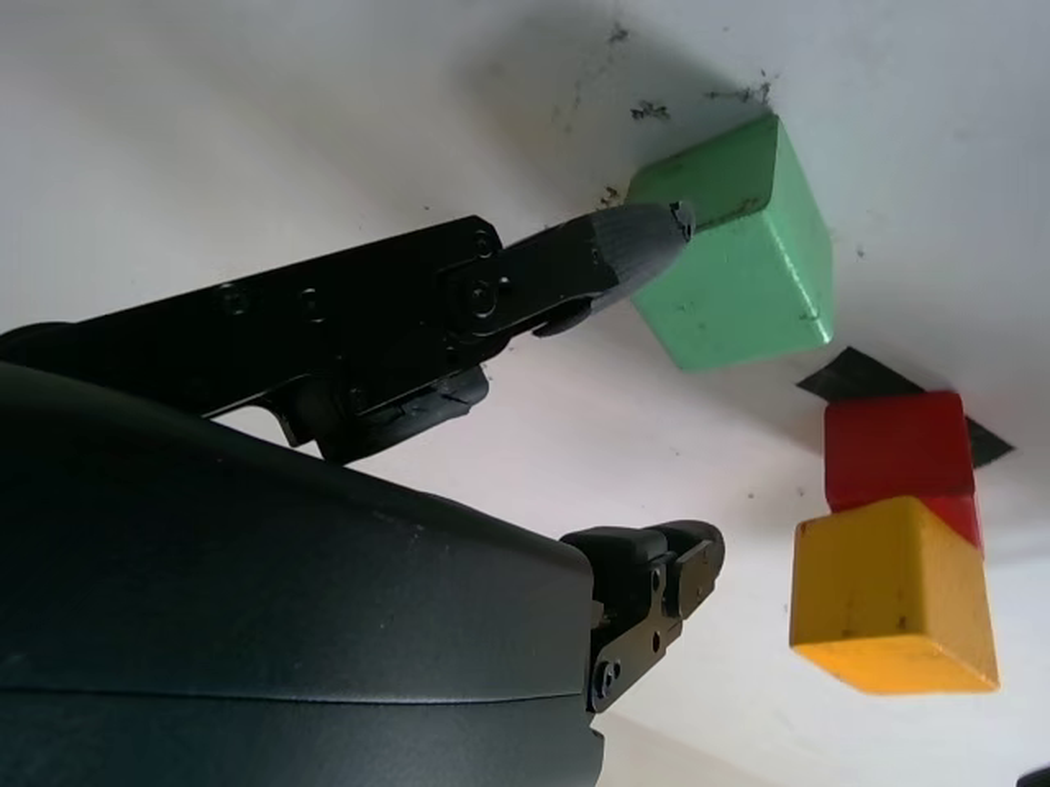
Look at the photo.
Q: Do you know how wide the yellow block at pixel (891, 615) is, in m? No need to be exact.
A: ~0.07 m
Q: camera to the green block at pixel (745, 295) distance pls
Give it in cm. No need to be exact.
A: ~18 cm
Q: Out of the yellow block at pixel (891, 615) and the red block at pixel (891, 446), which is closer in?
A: the yellow block
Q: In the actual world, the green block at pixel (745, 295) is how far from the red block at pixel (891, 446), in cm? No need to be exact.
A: ~11 cm
